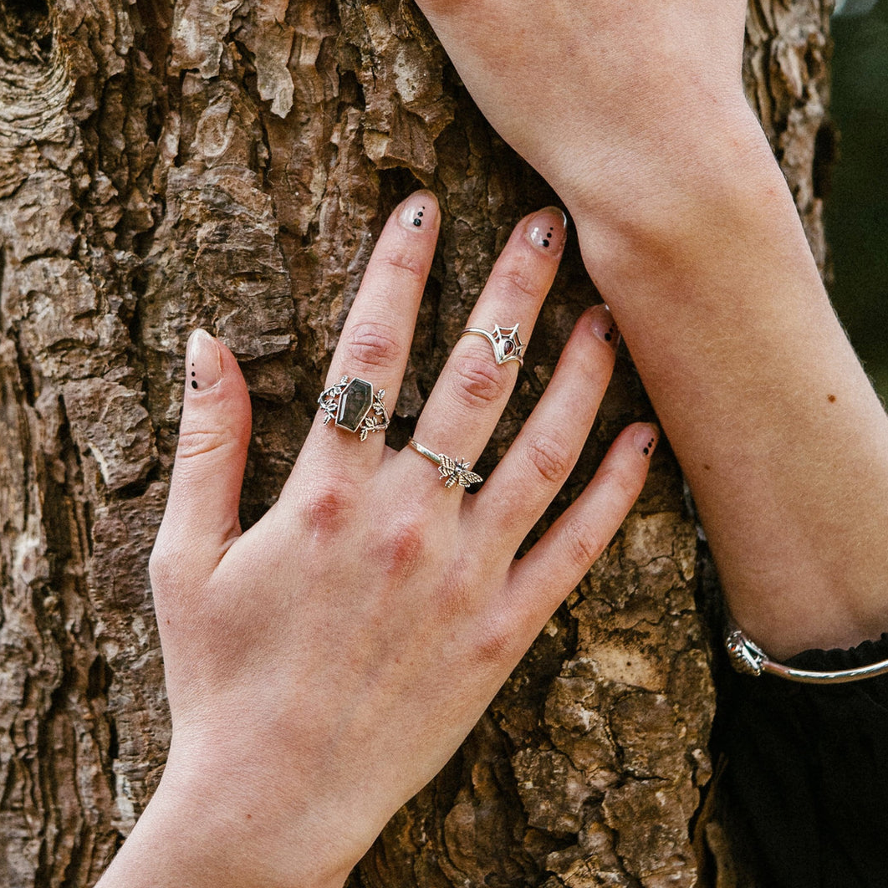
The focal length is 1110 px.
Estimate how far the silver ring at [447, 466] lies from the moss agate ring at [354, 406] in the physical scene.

~1.1 in

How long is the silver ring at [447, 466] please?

~0.8 in

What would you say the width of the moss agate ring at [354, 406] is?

~0.7 in

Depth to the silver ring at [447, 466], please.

~11.4 in

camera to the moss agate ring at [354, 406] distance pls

~11.2 in

